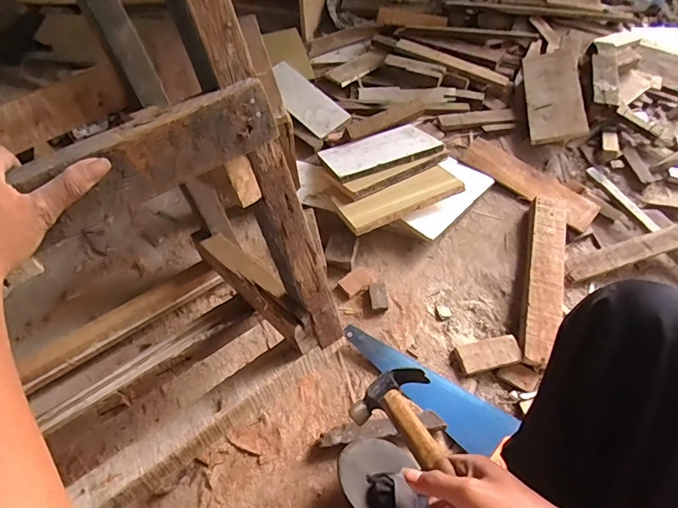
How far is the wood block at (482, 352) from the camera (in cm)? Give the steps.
Opposite edges: (454, 363), (518, 345)
Physical size ≈ 11.8 cm
Size in the image = √((518 − 454)² + (363 − 345)²) = 66 px
Focal length ≈ 450 px
Depth = focal length × physical size ÷ size in the image = 450 × 11.8 ÷ 66 = 80.5 cm
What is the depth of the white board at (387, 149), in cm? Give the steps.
Opposite edges: (328, 167), (432, 136)
Physical size ≈ 24.4 cm
Size in the image = √((432 − 328)² + (167 − 136)²) = 109 px
Depth = focal length × physical size ÷ size in the image = 450 × 24.4 ÷ 109 = 100.7 cm
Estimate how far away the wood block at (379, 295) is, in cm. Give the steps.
Opposite edges: (376, 282), (381, 311)
Physical size ≈ 5.7 cm
Size in the image = √((381 − 376)² + (311 − 282)²) = 29 px
Depth = focal length × physical size ÷ size in the image = 450 × 5.7 ÷ 29 = 88.4 cm
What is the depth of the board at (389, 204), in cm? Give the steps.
Opposite edges: (339, 217), (462, 182)
Physical size ≈ 26.3 cm
Size in the image = √((462 − 339)² + (217 − 182)²) = 128 px
Depth = focal length × physical size ÷ size in the image = 450 × 26.3 ÷ 128 = 92.5 cm
